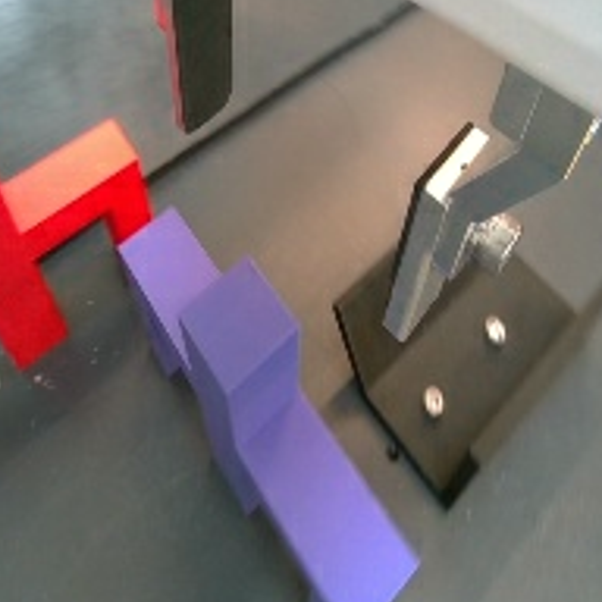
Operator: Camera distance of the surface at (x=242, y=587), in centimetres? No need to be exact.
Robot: 22 centimetres
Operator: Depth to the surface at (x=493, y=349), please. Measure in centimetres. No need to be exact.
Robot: 27 centimetres
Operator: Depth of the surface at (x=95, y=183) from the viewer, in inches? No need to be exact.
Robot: 9 inches
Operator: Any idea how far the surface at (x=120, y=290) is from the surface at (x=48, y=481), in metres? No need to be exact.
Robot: 0.09 metres
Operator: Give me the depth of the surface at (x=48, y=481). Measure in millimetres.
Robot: 238 millimetres
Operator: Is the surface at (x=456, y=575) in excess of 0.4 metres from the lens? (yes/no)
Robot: no
